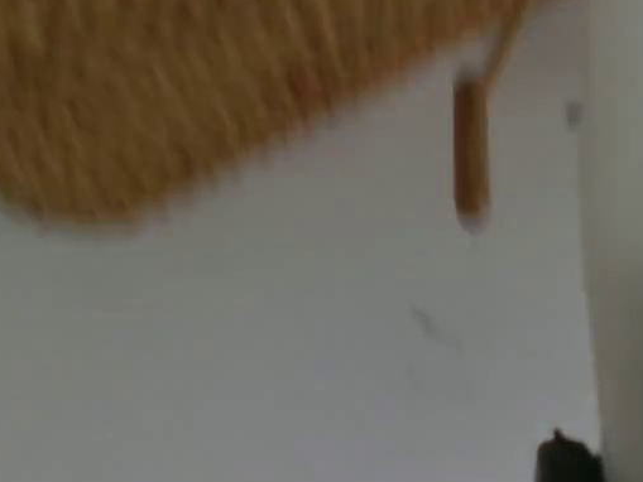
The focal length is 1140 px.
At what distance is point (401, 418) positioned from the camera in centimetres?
27.0

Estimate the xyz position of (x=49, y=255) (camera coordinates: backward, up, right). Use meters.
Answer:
(-0.292, -0.004, -0.067)

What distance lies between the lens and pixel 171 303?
0.285 metres

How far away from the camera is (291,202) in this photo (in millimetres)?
282

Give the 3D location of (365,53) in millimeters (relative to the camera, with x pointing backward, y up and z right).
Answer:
(-244, 40, 9)

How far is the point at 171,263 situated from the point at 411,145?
6.6 cm

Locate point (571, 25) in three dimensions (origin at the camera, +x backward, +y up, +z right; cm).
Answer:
(-27.5, 5.3, 6.1)

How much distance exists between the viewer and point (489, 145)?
0.274 metres

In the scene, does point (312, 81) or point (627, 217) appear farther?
point (312, 81)

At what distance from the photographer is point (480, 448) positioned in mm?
265

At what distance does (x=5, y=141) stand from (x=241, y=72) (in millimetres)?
46

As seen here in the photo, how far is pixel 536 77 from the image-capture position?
0.901 ft

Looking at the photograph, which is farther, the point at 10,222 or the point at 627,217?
the point at 10,222

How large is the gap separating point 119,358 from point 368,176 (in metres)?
0.075

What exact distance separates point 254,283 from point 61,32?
107 mm

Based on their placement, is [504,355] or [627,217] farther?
[504,355]

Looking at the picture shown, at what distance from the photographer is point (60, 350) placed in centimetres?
28.9

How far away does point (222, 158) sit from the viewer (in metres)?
0.267

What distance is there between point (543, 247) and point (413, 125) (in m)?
0.044

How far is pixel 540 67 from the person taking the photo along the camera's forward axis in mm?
275

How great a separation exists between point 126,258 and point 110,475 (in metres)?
0.053
